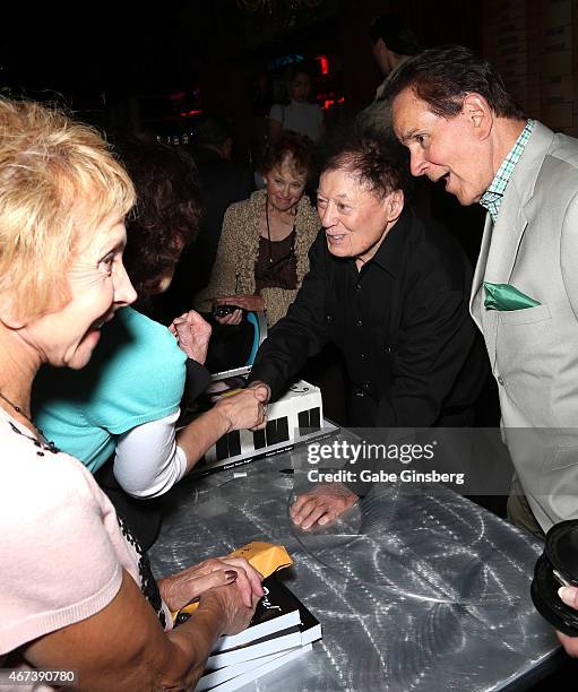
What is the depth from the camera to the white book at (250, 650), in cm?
112.0
